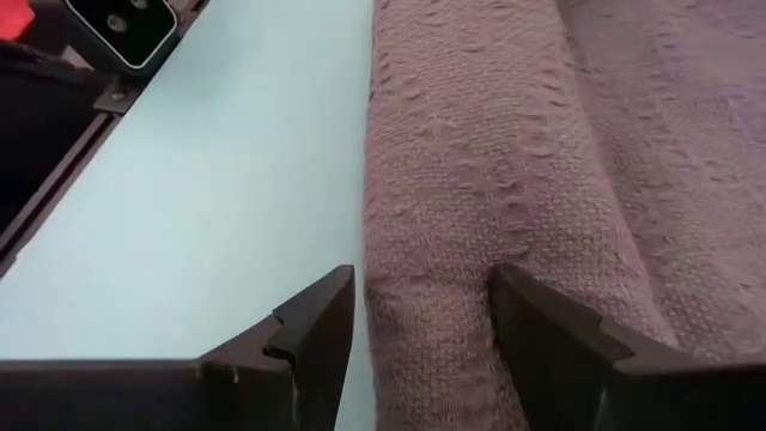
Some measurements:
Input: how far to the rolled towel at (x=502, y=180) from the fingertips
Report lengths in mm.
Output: 39
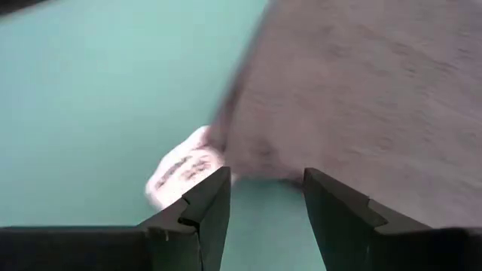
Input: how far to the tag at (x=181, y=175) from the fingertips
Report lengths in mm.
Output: 55
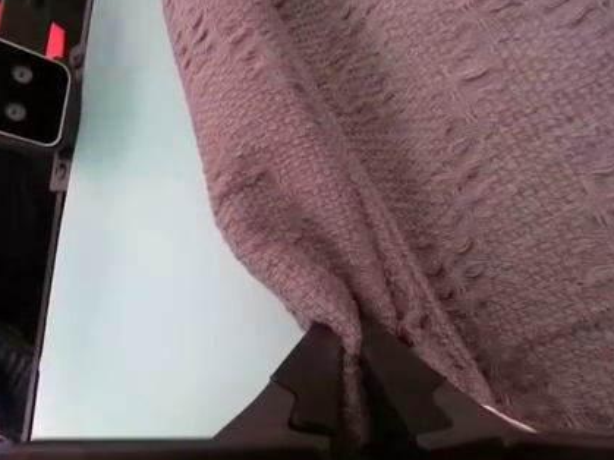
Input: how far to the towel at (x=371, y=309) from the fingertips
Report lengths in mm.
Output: 11
